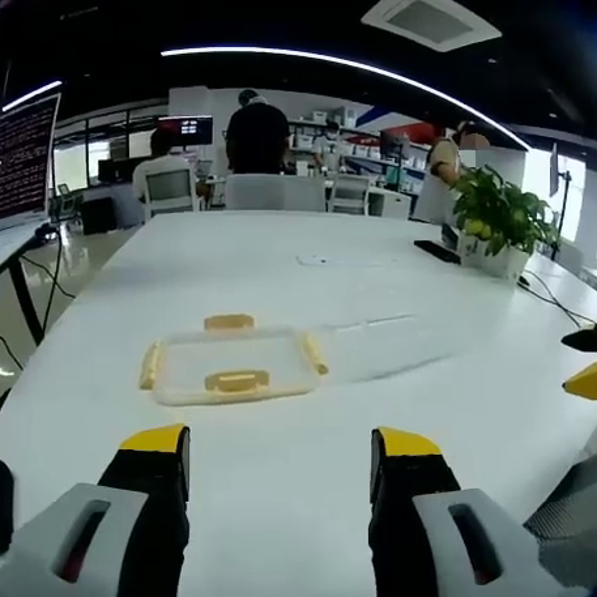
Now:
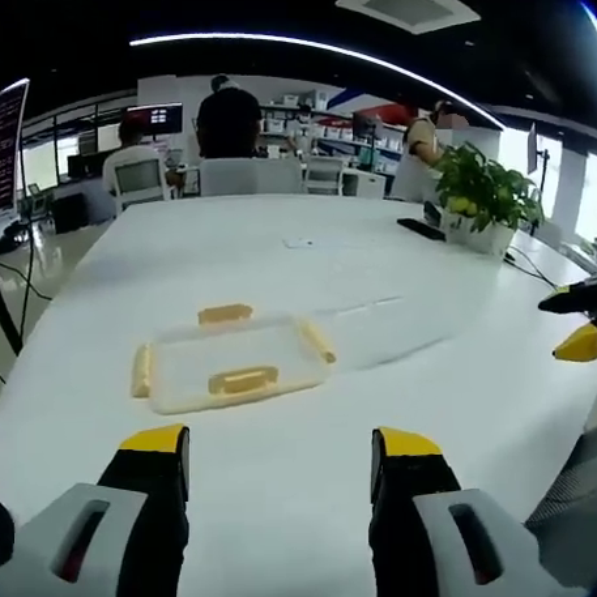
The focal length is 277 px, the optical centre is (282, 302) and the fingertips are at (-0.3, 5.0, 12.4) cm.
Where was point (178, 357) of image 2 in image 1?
[183, 356]
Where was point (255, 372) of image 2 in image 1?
[248, 375]
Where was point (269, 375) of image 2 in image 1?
[260, 378]
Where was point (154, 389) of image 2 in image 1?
[159, 383]
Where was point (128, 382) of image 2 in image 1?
[137, 374]
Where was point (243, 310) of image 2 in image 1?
[246, 319]
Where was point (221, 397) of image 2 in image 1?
[217, 395]
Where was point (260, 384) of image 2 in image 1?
[252, 386]
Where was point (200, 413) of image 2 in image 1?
[200, 407]
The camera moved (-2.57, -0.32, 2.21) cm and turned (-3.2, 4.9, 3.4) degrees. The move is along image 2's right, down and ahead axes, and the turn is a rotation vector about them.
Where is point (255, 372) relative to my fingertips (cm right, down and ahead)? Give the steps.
Same point in image 1: (248, 375)
Lens distortion: small
With the camera's turn undone = (248, 375) rotated by (3.2, -4.9, -3.4) degrees = (228, 362)
Disparity in x = 228 - 255 = -27 px
Pixels from centre = 228 - 282 = -54 px
Depth = (focal length * move right - pixels from centre * move ahead) / disparity = (277 * (-2.57) - (-54) * 2.21) / (-27) = (-711.89 - (-119.34)) / (-27) = -592.55 / (-27) = 21.9 cm
Right of the camera ≈ -2.2 cm
Down from the camera ≈ 5.8 cm
From the fingertips = (right, down, depth) - fingertips = (-2.2, 5.8, 21.9) - (-0.3, 5.0, 12.4) = (-1.9, 0.8, 9.5) cm
Between the fingers? no
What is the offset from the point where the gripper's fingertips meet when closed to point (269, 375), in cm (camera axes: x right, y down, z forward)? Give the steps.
Same point in image 1: (260, 378)
Lens distortion: small
With the camera's turn undone = (260, 378) rotated by (3.2, -4.9, -3.4) degrees = (241, 364)
Disparity in x = 241 - 269 = -28 px
Pixels from centre = 241 - 282 = -41 px
Depth = (focal length * move right - pixels from centre * move ahead) / disparity = (277 * (-2.57) - (-41) * 2.21) / (-28) = (-711.89 - (-90.61)) / (-28) = -621.28 / (-28) = 22.2 cm
Right of the camera ≈ -1.0 cm
Down from the camera ≈ 6.0 cm
From the fingertips = (right, down, depth) - fingertips = (-1.0, 6.0, 22.2) - (-0.3, 5.0, 12.4) = (-0.7, 1.0, 9.8) cm
Between the fingers? no
